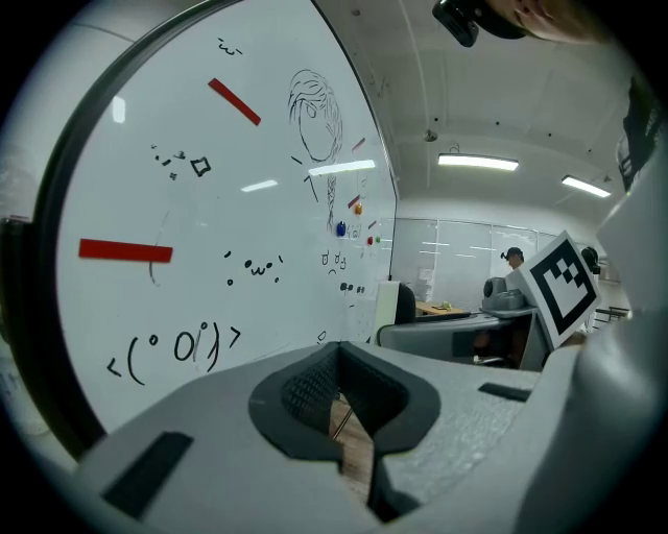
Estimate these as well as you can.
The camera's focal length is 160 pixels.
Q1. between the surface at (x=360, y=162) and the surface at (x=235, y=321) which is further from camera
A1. the surface at (x=360, y=162)

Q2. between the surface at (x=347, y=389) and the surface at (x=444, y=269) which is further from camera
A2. the surface at (x=444, y=269)

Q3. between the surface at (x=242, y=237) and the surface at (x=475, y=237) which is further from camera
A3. the surface at (x=475, y=237)

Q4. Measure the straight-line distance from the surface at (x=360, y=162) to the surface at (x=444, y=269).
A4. 3.042 m

